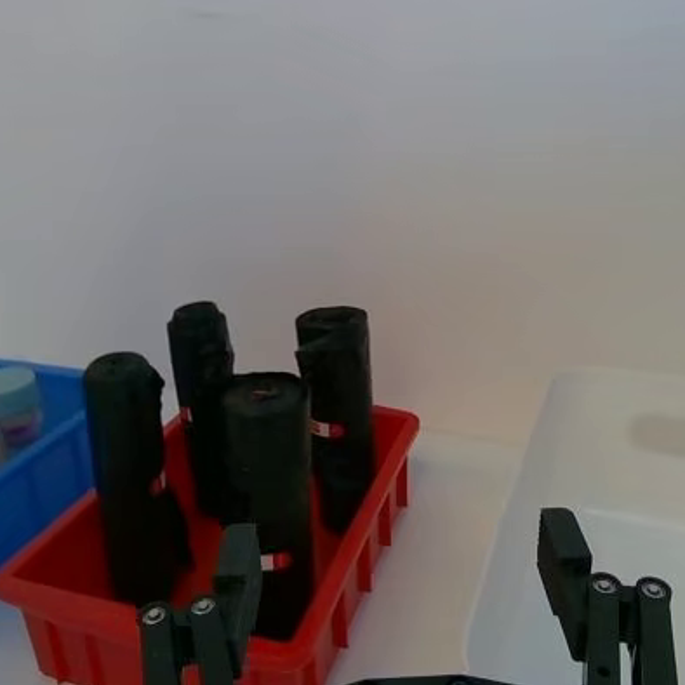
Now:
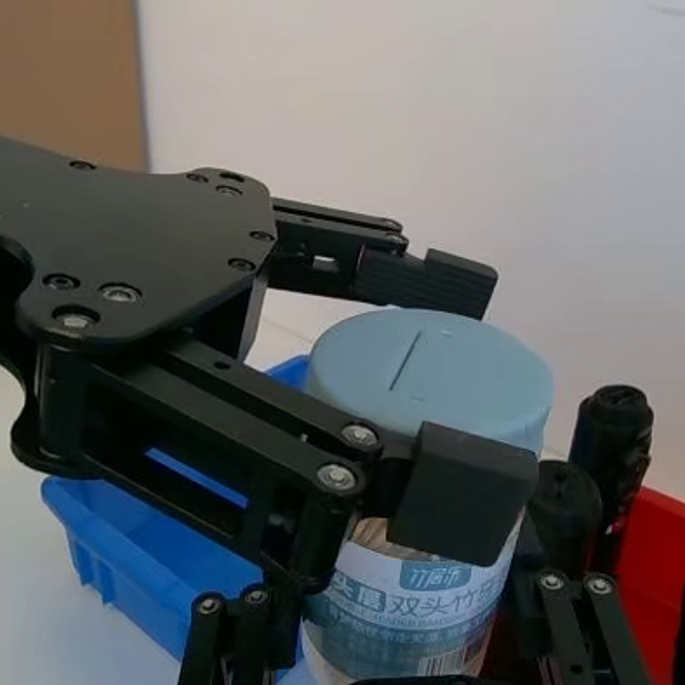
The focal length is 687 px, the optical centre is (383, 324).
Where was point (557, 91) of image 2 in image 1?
[143, 89]
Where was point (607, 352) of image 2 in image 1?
[239, 298]
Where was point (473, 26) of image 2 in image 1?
[63, 43]
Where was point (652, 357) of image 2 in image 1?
[271, 293]
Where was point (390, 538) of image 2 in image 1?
on the gripper
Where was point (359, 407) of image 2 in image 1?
out of view
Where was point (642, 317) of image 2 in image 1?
[255, 263]
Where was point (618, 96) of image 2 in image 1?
[188, 87]
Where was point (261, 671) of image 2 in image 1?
on the gripper
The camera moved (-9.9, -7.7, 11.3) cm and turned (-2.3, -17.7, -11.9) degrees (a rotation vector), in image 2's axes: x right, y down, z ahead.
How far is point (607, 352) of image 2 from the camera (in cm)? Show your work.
Match in image 1: (239, 298)
Lens distortion: small
Without the rotation = (239, 298) rotated by (2.3, 17.7, 11.9) degrees = (463, 264)
Parallax in x = 463 - 607 = -144 px
Pixels from centre = 463 - 383 = 80 px
Depth = (focal length * move right - pixels from centre * move ahead) / parallax = (687 * (-9.9) - 80 * 11.3) / (-144) = (-6801.3 - 904) / (-144) = -7705.3 / (-144) = 53.5 cm
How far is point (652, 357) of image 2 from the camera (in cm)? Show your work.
Match in image 1: (271, 293)
Lens distortion: small
Without the rotation = (271, 293) rotated by (2.3, 17.7, 11.9) degrees = (495, 265)
Parallax in x = 495 - 652 = -157 px
Pixels from centre = 495 - 383 = 112 px
Depth = (focal length * move right - pixels from centre * move ahead) / parallax = (687 * (-9.9) - 112 * 11.3) / (-157) = (-6801.3 - 1265.6) / (-157) = -8066.9 / (-157) = 51.4 cm
